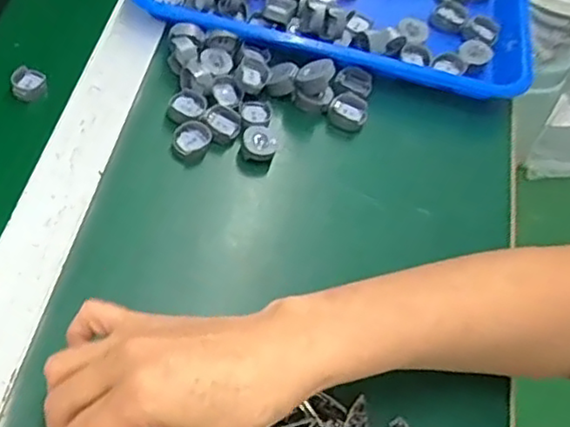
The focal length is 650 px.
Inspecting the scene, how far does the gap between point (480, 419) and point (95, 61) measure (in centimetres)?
38.4

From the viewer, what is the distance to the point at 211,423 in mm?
294

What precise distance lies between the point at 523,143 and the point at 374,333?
1378 millimetres

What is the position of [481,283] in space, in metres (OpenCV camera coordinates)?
(0.099, 0.038, 0.378)

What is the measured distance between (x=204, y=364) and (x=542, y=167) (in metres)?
1.43

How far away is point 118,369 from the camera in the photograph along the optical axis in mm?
294

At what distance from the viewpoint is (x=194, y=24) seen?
0.53 m

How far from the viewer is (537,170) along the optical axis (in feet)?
5.24

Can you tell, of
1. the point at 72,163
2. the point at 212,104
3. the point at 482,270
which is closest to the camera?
the point at 482,270

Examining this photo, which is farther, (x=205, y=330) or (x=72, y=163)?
(x=72, y=163)

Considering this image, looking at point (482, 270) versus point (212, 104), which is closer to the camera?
point (482, 270)

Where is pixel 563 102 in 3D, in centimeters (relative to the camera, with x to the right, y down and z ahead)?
(60.8, -25.1, 170.4)

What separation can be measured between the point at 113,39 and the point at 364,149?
225 mm

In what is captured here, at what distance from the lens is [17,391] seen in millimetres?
356

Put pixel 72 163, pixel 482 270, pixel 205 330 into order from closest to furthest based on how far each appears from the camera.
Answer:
pixel 205 330, pixel 482 270, pixel 72 163

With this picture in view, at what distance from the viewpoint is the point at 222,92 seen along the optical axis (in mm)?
525

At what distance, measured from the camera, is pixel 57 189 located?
440 millimetres

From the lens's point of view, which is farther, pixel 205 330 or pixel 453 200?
pixel 453 200

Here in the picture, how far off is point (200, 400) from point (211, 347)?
0.03 meters

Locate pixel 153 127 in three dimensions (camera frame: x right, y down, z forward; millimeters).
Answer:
(-102, -66, 487)

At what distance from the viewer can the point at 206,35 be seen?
1.758 feet

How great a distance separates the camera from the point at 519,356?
1.309 feet

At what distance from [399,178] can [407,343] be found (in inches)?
8.11
